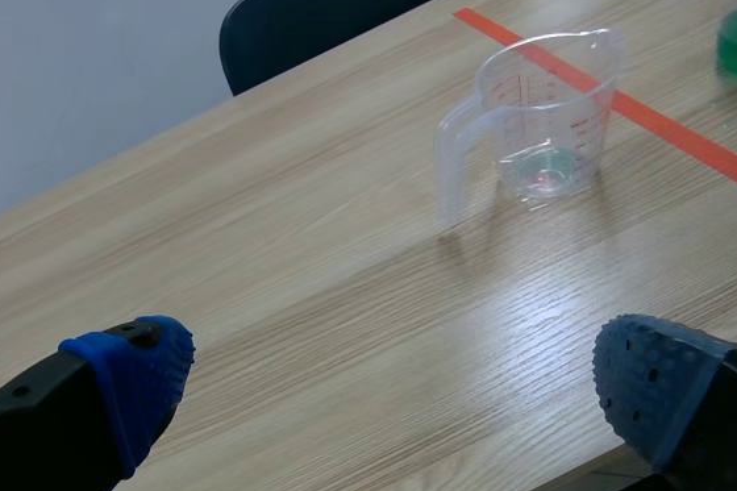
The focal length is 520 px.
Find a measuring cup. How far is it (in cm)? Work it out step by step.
Position in the image: (569, 104)
Edges: (435, 148), (611, 98)
Apparent size = √((611 - 435)² + (148 - 98)²) = 183 px
Real size ≈ 11.4 cm
Depth = focal length × real size / apparent size = 520 × 11.4 / 183 = 32.4 cm
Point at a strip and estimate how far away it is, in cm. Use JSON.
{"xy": [698, 146], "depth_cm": 37.3}
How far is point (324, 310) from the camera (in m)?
0.388
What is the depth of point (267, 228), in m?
0.468
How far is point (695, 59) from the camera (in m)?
0.431
